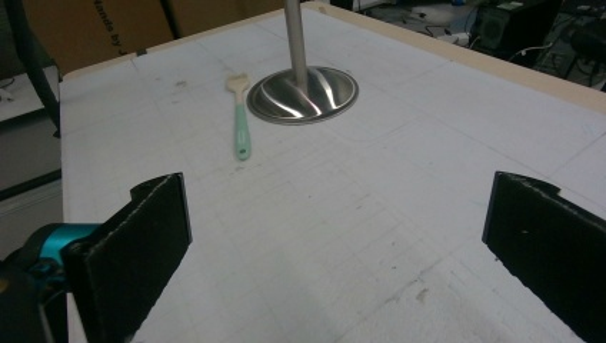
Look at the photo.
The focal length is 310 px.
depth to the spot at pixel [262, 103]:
0.392m
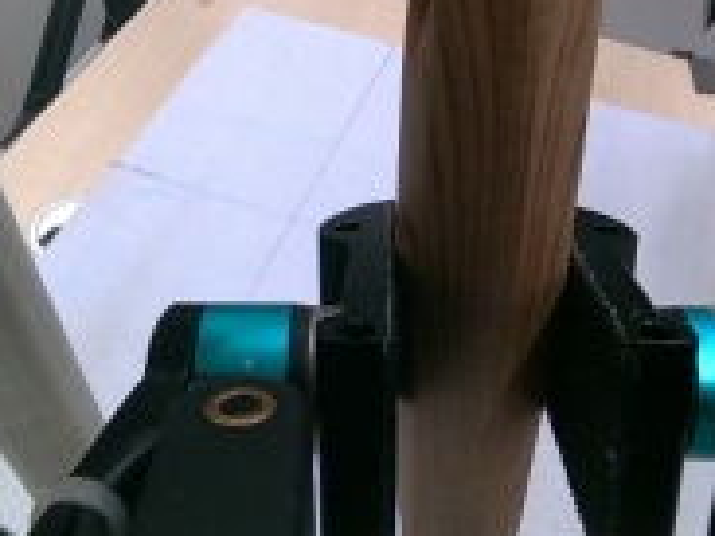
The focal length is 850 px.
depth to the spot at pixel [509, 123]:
0.080m
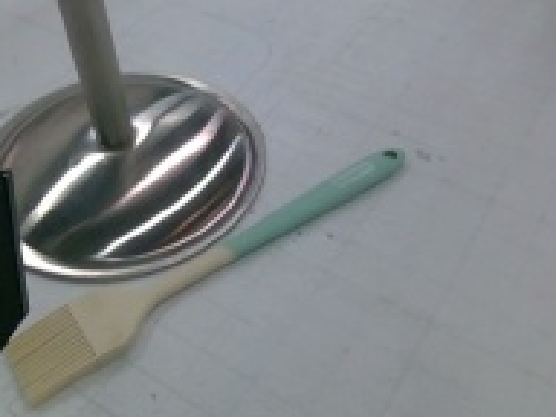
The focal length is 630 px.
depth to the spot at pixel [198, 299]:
0.267m
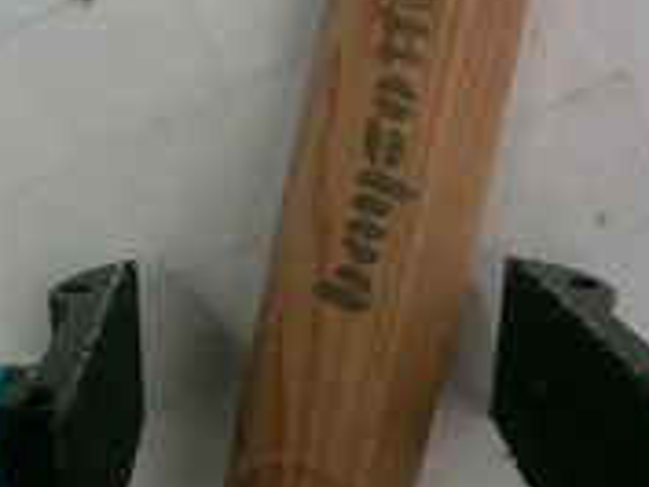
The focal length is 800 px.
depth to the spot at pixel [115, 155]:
0.105m
